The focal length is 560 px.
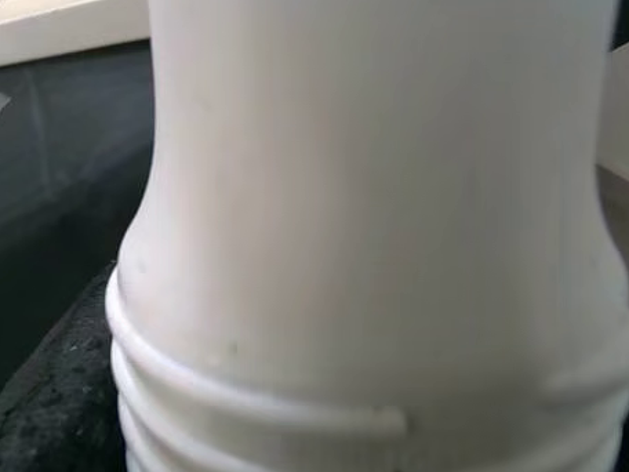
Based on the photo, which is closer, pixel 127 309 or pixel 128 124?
pixel 127 309

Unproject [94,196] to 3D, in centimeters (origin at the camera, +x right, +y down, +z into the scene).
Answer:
(-12.2, -2.2, 30.8)

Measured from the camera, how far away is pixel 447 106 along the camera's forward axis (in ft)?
0.197

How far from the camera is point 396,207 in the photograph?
0.062 meters

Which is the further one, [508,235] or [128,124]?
[128,124]

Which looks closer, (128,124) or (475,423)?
(475,423)

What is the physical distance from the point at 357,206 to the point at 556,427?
3.2 cm

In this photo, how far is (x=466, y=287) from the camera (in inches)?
2.54

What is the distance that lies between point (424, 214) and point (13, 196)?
311mm

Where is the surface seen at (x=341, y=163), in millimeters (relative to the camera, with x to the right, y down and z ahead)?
(3, -8, 61)

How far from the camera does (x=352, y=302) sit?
6.3 cm

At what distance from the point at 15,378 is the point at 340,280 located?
3.8cm

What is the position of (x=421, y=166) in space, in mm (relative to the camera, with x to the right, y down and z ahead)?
(11, -8, 61)

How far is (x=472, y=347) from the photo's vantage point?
64mm

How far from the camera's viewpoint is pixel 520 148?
0.063 meters

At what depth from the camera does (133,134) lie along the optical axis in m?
0.317

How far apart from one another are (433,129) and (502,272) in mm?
19

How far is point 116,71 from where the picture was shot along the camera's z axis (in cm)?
38.6

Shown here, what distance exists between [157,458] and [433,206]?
40mm

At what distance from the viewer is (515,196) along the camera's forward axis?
2.55 inches
